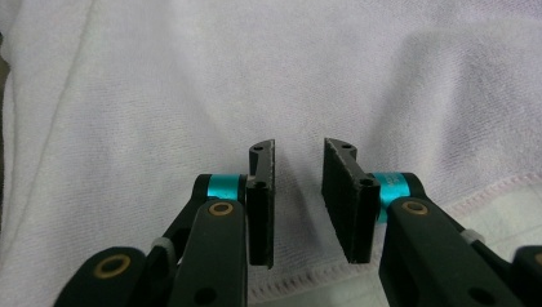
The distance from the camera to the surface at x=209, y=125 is 14.7 cm.
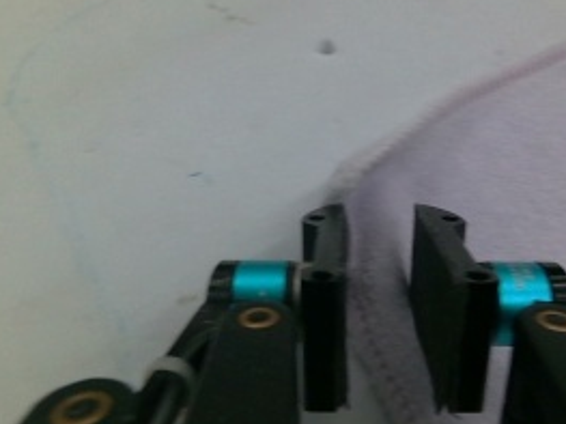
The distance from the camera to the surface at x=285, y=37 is 15.2 cm.
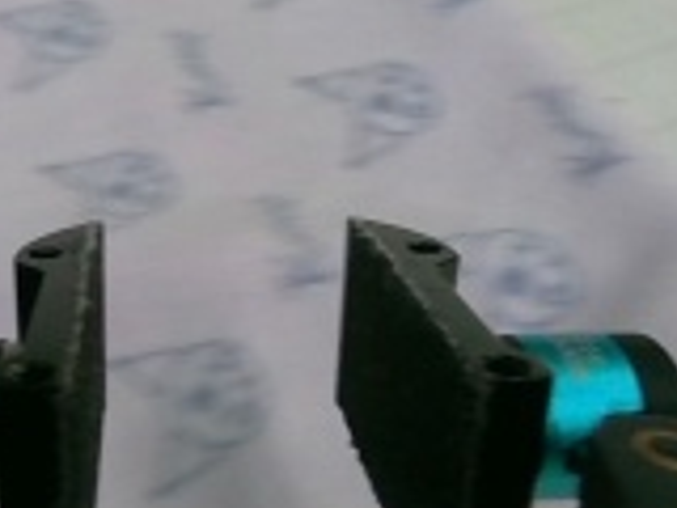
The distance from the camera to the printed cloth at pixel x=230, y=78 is 21.6 cm.
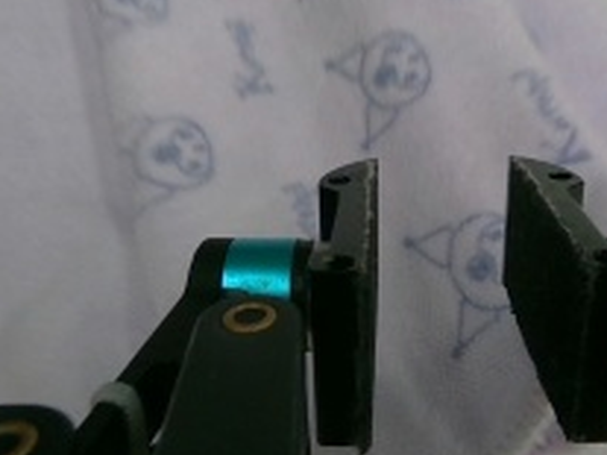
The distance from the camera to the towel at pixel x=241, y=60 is 18.2 cm.
